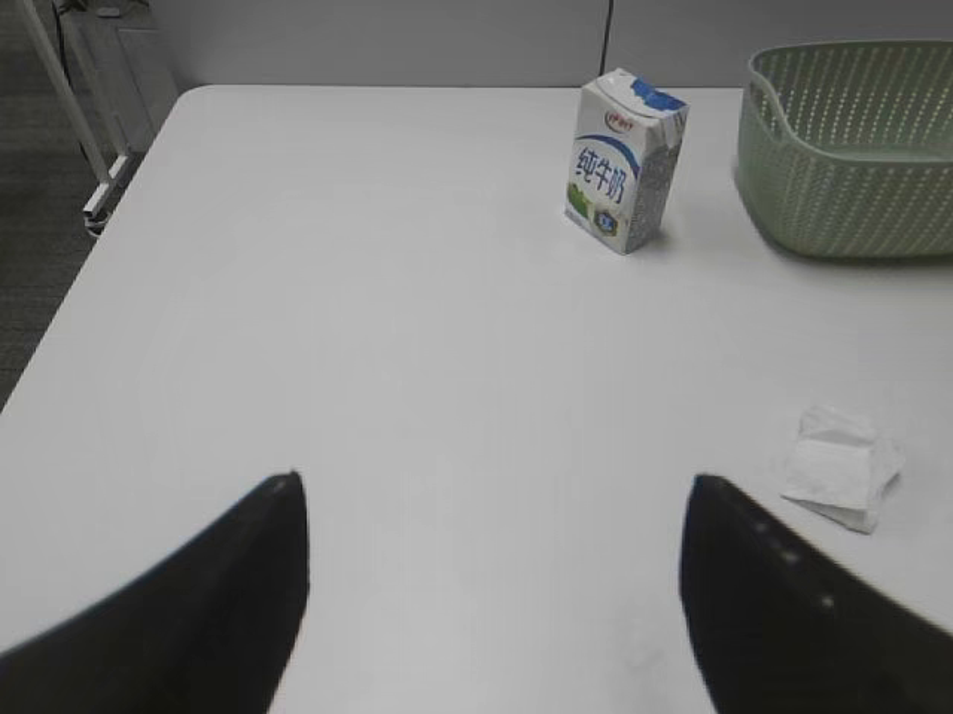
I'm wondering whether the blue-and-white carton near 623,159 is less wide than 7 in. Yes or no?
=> yes
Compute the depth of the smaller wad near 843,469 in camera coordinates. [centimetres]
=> 38.4
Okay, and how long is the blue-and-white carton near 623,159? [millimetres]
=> 112
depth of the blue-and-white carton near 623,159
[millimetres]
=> 476
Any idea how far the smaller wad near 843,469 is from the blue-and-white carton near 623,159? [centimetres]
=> 22.8
